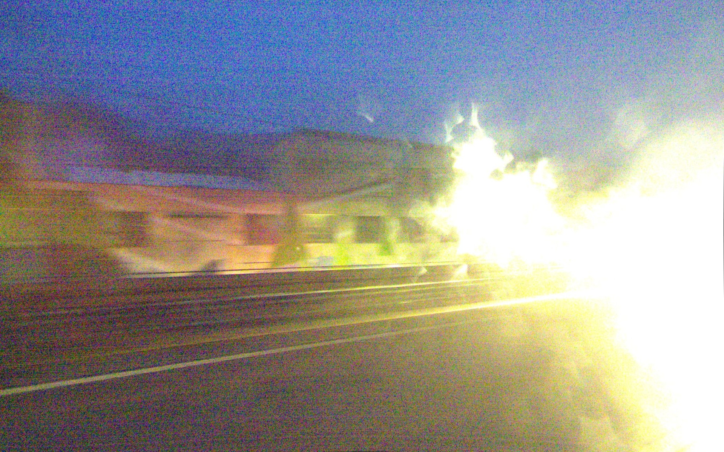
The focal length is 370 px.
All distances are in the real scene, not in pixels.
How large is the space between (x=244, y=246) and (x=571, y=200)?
58.3 m

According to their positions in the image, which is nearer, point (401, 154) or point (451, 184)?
point (401, 154)

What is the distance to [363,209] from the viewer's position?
1417 inches

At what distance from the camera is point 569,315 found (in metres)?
6.71

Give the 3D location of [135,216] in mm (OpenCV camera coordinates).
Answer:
(-17077, -880, 27605)

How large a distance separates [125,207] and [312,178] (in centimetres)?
1455

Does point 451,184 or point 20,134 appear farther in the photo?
point 451,184

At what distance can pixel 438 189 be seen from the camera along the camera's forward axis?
40.0 meters

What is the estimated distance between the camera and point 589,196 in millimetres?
65271

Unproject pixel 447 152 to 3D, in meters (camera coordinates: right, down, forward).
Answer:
(8.91, -7.93, 40.25)

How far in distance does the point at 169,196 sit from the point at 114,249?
17.2ft

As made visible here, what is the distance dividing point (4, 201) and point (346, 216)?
2440cm

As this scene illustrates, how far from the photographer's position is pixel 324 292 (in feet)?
20.8

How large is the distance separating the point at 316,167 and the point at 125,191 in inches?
589

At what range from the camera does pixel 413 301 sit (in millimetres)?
7508

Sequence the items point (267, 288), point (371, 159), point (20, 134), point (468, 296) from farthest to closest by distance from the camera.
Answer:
1. point (371, 159)
2. point (20, 134)
3. point (468, 296)
4. point (267, 288)

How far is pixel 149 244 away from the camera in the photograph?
1103 inches

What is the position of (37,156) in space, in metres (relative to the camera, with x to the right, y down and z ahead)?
(-23.24, -4.97, 26.37)

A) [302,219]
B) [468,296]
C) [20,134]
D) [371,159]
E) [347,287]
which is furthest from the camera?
[371,159]

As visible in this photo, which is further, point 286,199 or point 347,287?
point 286,199

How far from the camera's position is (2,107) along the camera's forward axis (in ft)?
78.8

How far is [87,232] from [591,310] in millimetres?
30725

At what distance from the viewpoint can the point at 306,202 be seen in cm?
3335
